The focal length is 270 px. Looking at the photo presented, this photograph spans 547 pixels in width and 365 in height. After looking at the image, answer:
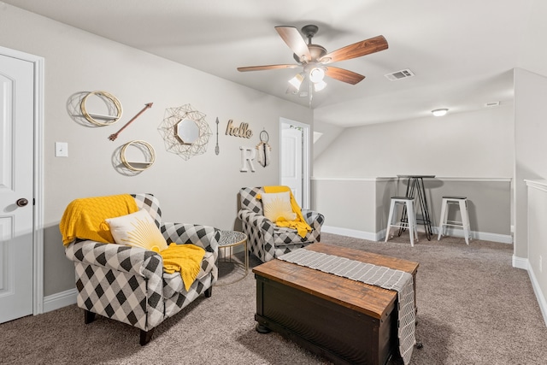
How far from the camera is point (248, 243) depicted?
3.22 meters

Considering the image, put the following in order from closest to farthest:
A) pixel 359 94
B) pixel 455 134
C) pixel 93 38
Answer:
pixel 93 38
pixel 359 94
pixel 455 134

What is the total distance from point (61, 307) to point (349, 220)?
152 inches

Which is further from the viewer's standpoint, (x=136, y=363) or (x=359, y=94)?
(x=359, y=94)

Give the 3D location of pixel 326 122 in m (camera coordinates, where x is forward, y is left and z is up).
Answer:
(6.04, -1.19, 1.36)

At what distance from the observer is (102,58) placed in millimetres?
2330

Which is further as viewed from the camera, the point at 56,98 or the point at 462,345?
the point at 56,98

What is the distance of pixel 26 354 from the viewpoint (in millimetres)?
1563

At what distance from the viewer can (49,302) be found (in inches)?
81.5

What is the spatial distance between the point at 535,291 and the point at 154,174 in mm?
3707

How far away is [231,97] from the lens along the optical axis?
11.3 feet

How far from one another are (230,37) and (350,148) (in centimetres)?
492

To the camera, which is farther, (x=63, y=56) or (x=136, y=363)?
(x=63, y=56)

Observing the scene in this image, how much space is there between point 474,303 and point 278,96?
3.38m

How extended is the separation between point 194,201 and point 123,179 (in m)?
0.79

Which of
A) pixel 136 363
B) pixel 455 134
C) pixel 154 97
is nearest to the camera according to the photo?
pixel 136 363

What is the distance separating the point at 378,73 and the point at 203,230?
2687 mm

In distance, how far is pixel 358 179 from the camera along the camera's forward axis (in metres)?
4.39

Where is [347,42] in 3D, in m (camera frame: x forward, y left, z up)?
(2.43, -0.68, 1.28)

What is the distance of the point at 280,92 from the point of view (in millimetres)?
3895

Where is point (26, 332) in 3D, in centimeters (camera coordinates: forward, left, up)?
(178, 166, -101)

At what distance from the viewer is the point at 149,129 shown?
2.66 meters

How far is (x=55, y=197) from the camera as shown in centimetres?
210
